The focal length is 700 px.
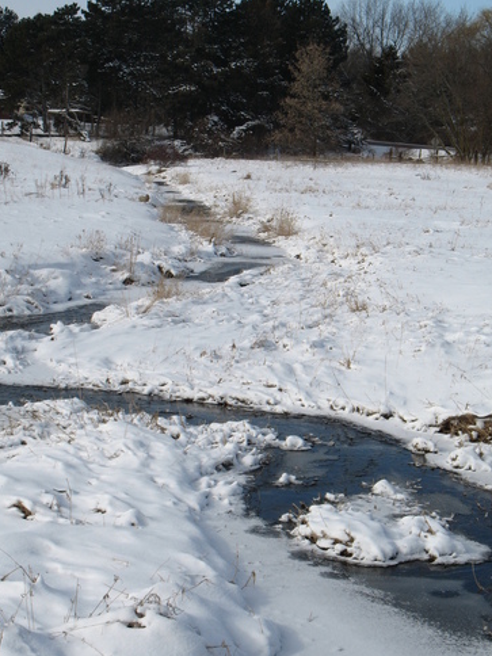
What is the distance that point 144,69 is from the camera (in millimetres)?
56029

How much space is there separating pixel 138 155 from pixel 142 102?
38.6ft

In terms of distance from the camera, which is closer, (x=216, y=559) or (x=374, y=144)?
(x=216, y=559)

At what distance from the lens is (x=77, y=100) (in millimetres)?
53380

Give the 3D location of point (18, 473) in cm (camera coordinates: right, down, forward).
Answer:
(-174, 111, 537)

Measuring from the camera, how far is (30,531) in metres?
4.33

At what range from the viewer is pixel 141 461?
5945 millimetres

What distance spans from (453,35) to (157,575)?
53.7m

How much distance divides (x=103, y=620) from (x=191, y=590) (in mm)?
667

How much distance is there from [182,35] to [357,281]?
48.4 m

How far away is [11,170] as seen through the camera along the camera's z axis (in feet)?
79.0

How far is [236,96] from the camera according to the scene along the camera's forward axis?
54.8 meters

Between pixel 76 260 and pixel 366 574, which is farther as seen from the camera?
pixel 76 260

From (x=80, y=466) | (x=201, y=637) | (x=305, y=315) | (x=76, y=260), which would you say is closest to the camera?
(x=201, y=637)

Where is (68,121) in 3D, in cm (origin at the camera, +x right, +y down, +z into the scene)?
(-1283, -1493, 5082)

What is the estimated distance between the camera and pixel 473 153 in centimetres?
4817

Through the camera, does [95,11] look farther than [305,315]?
Yes

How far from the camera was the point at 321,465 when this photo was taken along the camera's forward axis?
20.9ft

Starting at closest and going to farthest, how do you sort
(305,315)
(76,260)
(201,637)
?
(201,637) → (305,315) → (76,260)

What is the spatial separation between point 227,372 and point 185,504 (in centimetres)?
337

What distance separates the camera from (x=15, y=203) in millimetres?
16763

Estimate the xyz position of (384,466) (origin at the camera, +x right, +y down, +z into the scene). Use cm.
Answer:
(125, 126, 640)

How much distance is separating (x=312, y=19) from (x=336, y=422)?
55.0 metres
